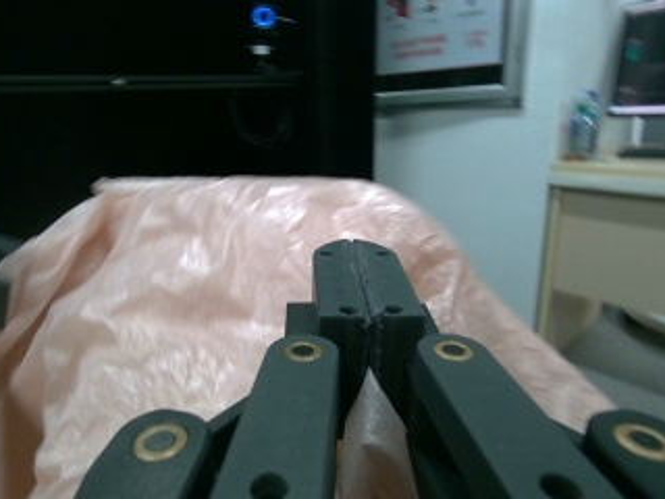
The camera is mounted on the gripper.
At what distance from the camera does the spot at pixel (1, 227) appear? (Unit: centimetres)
~113.0 centimetres
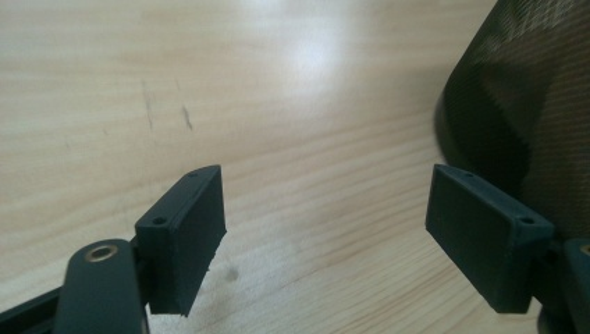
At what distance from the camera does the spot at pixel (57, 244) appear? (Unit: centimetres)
~13.6 centimetres
